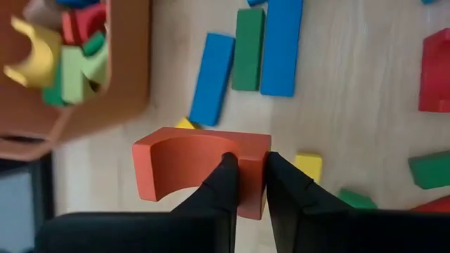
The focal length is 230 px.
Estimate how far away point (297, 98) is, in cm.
22.1
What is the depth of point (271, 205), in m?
0.084
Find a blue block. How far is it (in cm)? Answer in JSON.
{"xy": [219, 44], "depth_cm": 22.3}
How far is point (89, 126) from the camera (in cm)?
20.2
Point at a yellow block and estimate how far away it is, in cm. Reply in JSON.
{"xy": [31, 73], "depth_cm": 25.0}
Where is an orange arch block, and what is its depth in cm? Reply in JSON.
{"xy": [177, 154], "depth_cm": 11.4}
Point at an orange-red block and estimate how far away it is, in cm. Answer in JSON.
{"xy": [83, 21], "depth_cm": 24.6}
